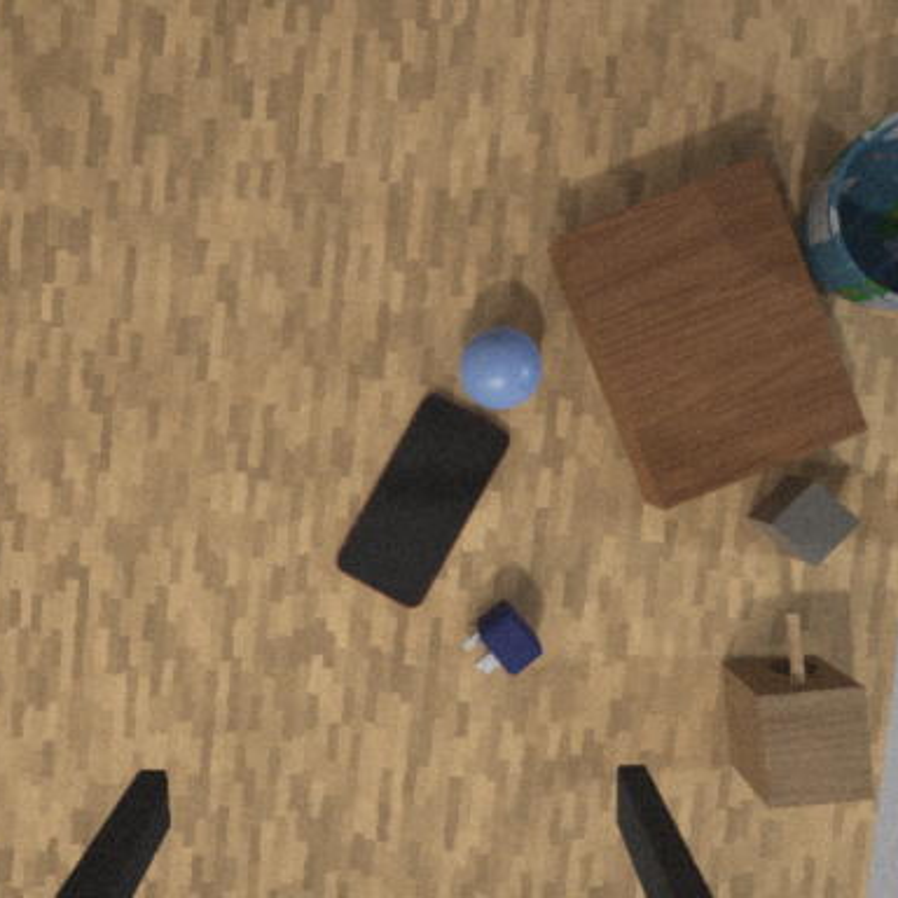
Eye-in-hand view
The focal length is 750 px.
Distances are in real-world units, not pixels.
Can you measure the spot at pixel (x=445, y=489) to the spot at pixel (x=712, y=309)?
8.5 in

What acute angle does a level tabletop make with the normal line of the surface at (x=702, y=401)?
90 degrees

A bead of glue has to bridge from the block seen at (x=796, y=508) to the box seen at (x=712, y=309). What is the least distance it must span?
0.7 in

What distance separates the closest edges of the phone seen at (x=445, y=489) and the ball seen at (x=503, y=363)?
0.5 in

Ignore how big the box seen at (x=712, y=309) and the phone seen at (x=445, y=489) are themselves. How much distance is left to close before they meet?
2.9 in

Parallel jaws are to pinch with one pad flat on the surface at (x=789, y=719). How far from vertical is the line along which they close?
0 degrees

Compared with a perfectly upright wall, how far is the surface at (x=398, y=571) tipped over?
90 degrees

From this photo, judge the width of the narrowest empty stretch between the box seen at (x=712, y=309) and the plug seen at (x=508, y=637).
4.8 in

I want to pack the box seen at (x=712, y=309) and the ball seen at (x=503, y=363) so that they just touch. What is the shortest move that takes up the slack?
1.4 in

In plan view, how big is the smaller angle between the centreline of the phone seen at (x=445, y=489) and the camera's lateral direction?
61 degrees

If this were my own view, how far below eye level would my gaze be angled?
87 degrees

